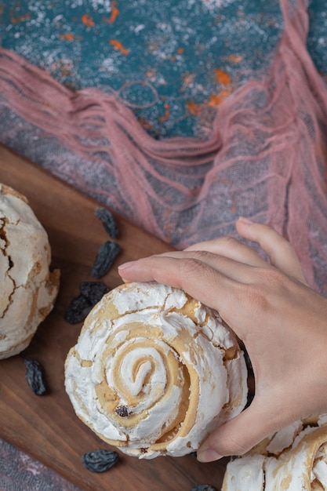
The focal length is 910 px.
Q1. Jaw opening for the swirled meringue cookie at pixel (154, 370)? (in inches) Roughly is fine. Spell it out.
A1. Four inches.

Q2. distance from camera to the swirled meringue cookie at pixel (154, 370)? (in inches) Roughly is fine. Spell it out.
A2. Nineteen inches.

